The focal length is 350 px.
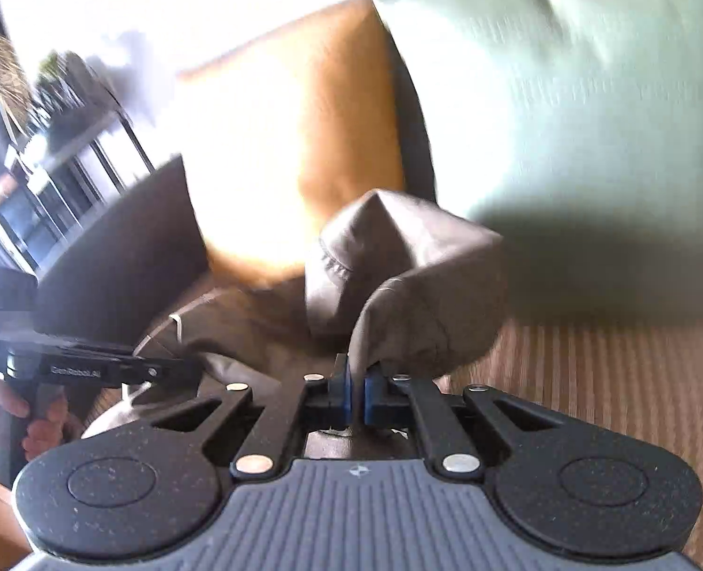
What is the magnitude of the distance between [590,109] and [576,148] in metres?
0.036

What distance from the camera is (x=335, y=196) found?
0.386 m

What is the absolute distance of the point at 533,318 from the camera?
36.4 cm

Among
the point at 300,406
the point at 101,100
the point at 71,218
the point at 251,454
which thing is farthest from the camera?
the point at 71,218

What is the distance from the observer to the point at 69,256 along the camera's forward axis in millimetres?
549

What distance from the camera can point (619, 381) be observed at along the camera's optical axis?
0.277m

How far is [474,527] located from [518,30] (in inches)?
12.24

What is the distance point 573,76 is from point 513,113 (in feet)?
0.202

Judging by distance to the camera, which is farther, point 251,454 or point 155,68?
point 155,68

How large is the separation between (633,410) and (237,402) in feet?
1.198

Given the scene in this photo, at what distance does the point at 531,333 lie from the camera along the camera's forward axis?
0.361 meters

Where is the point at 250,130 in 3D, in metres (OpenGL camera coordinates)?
(-0.123, 0.188, -0.386)

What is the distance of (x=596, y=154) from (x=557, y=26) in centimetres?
11.0

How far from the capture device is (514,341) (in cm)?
36.6

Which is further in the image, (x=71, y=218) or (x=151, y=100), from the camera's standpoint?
(x=71, y=218)

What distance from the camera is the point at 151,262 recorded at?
0.656 metres

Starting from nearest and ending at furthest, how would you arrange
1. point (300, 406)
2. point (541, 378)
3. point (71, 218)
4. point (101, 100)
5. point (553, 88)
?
point (300, 406) < point (553, 88) < point (541, 378) < point (101, 100) < point (71, 218)

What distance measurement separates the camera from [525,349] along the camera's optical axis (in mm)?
353

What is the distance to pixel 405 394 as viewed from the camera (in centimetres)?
9.1

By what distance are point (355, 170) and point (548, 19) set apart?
25.9cm

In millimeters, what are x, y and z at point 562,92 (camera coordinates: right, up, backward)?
(163, 148, -204)

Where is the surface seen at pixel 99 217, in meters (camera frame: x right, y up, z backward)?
(-0.544, 0.145, -0.604)

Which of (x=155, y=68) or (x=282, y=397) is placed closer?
(x=282, y=397)
